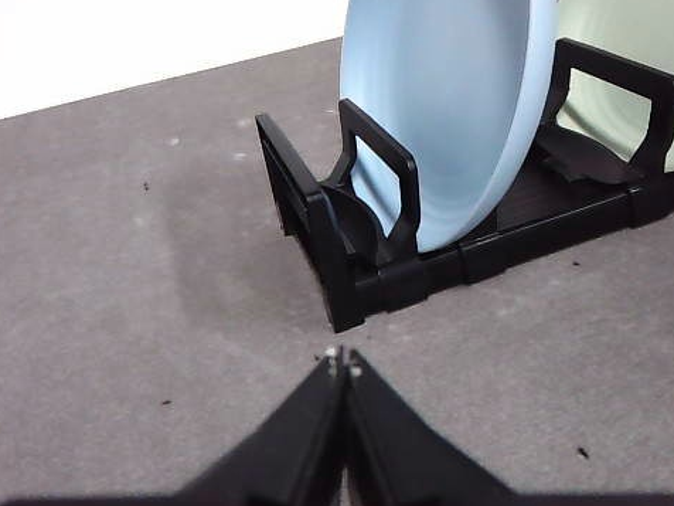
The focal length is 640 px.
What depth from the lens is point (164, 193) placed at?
1.607ft

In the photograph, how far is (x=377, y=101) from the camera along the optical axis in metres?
0.406

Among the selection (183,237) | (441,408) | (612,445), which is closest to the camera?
(612,445)

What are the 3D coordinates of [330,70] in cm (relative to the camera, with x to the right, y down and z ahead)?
(-0.7, -18.9, 66.3)

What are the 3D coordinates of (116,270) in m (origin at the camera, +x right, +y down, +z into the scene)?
(-0.139, 0.011, 0.410)

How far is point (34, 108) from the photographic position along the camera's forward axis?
70.9 centimetres

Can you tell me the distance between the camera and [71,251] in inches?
17.23

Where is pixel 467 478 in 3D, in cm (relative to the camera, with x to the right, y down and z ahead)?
(1.7, 2.8, 8.2)

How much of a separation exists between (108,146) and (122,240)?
0.179 meters

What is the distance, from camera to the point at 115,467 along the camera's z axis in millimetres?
279

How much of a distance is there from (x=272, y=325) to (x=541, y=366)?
0.137 metres

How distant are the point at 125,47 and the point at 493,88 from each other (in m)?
0.519

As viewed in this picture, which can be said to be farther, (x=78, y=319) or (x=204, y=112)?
(x=204, y=112)

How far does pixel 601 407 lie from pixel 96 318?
0.876ft

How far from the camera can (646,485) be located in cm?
23.3

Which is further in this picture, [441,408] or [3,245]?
[3,245]

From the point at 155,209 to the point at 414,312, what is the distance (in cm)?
23.0

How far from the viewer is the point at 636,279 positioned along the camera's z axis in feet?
1.063

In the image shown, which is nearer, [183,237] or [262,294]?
[262,294]

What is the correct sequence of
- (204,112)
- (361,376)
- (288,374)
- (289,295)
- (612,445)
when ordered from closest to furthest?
(361,376) → (612,445) → (288,374) → (289,295) → (204,112)

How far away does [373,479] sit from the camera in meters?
0.089

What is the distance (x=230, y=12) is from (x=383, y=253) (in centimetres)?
48.8

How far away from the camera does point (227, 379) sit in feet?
1.025
